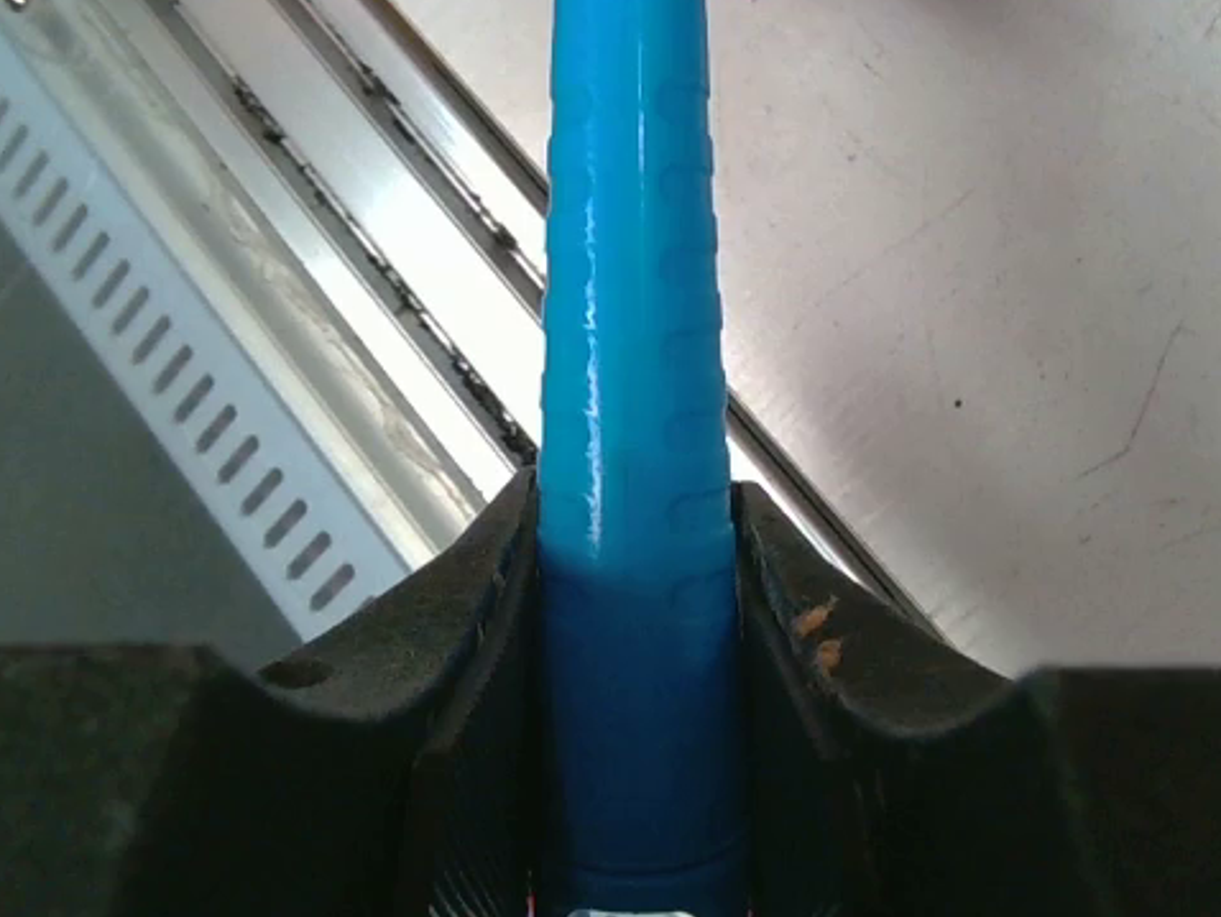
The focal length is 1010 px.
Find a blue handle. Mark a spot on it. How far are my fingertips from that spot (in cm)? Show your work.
Where the fingertips would meet: at (645, 499), depth ≈ 14.9 cm
Blue handle: at (644, 831), depth ≈ 9.8 cm
Ahead = object depth - fingertip depth = 9.8 - 14.9 = -5.1 cm
Right of the fingertips ≈ 0.0 cm
Down from the fingertips ≈ 2.7 cm
Total distance = √(ahead² + right² + down²) = √((-5.1)² + 0.0² + 2.7²) = 5.8 cm
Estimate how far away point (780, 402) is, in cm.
22.7
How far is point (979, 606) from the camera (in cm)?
21.6
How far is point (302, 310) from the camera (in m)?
0.266
